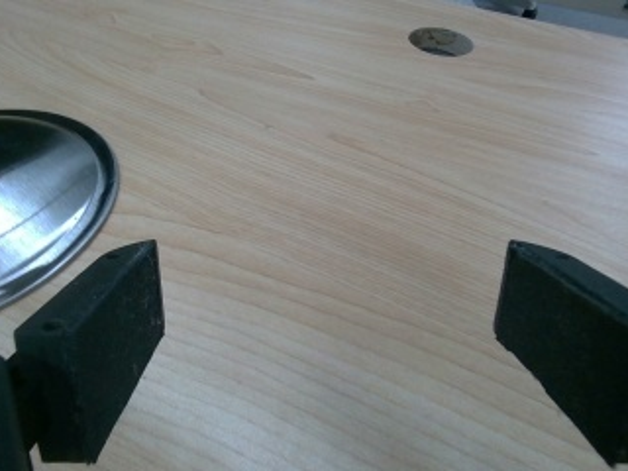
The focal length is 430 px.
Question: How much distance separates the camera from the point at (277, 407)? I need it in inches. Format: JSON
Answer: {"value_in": 5.6}

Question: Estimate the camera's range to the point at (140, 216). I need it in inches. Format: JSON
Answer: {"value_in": 7.7}

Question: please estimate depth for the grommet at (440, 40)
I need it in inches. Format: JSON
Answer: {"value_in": 13.3}

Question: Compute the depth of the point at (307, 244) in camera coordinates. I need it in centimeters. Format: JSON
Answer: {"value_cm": 19.0}

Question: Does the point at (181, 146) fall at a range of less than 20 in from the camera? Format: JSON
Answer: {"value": true}

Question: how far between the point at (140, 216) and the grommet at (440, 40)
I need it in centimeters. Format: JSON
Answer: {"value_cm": 27.2}

